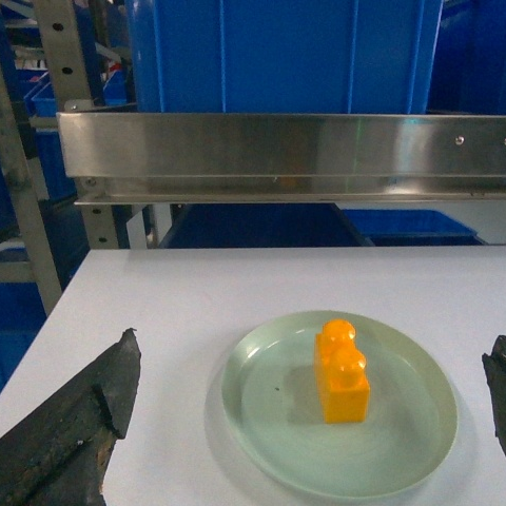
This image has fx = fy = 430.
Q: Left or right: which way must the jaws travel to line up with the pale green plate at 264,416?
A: left
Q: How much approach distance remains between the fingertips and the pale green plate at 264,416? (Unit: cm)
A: 14.3 cm
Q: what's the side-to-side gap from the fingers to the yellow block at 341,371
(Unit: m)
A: 0.041 m to the right
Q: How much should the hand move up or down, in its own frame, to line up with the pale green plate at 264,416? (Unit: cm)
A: 19.5 cm down
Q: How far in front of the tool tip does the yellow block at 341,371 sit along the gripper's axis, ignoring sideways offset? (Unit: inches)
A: 5.6 in
